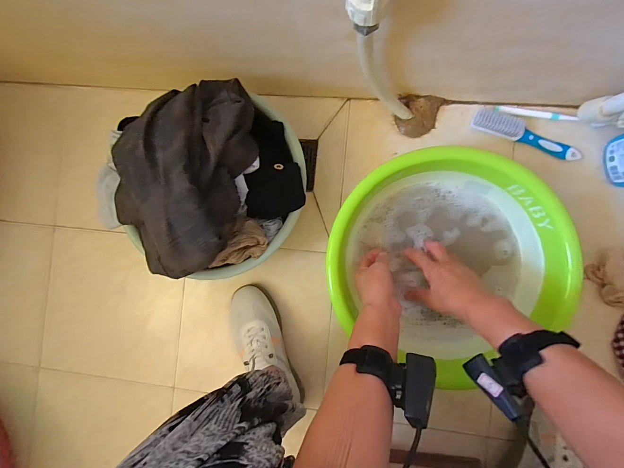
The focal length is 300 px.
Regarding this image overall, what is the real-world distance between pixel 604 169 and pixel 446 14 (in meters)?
0.406

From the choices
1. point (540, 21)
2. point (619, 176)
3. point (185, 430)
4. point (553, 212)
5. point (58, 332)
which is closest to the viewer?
point (185, 430)

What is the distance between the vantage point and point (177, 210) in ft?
1.166

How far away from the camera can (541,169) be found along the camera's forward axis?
546 millimetres

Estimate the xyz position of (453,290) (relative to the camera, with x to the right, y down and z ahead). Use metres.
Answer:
(0.191, 0.077, 0.408)

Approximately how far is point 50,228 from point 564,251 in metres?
0.952

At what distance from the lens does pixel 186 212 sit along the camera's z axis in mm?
354

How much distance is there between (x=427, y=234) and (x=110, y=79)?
2.126 feet

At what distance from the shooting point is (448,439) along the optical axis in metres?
0.548

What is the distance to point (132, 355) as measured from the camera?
61.8cm

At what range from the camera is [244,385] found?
391mm

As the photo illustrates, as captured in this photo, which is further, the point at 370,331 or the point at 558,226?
the point at 558,226

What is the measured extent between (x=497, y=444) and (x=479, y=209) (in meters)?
0.420

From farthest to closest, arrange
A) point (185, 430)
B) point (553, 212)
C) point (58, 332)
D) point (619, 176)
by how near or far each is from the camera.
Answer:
point (58, 332), point (619, 176), point (553, 212), point (185, 430)

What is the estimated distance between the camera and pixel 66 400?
669 millimetres

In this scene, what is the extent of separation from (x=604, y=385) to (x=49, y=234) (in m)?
0.934

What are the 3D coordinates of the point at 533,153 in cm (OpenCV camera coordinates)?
(39.8, -14.5, 54.1)

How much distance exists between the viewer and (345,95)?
0.575m

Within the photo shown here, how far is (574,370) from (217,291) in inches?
21.49

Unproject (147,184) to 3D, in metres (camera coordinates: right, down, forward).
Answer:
(-0.207, -0.063, 0.379)

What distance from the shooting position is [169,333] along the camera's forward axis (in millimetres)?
620

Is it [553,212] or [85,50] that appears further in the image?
[85,50]

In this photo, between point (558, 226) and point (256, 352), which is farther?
point (256, 352)
